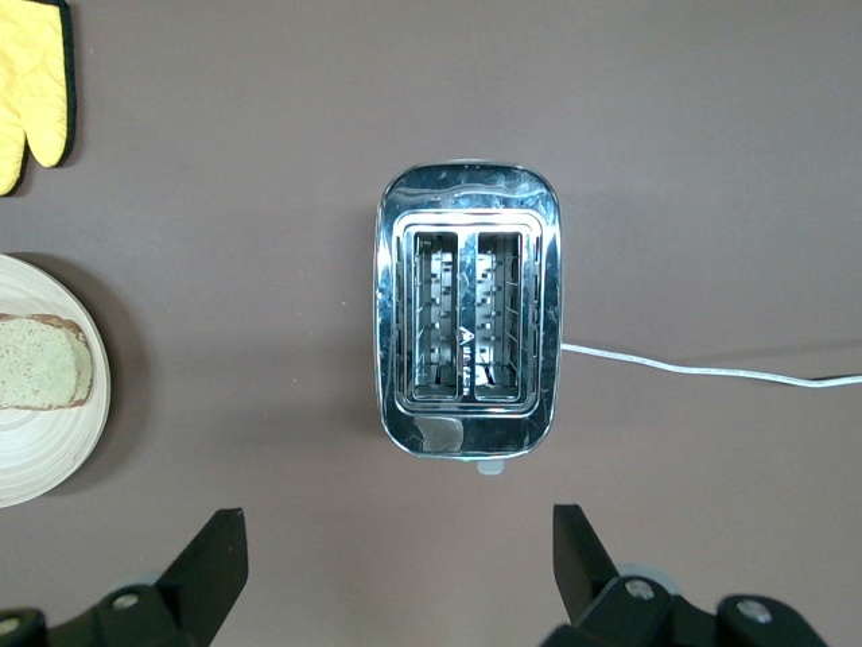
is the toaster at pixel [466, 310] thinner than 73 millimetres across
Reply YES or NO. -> NO
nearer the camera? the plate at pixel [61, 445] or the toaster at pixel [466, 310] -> the toaster
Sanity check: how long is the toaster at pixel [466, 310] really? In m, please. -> roughly 0.245 metres
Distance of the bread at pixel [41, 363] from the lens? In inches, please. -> roughly 23.3 inches
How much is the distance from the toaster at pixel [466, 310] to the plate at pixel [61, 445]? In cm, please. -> roughly 53.2 centimetres
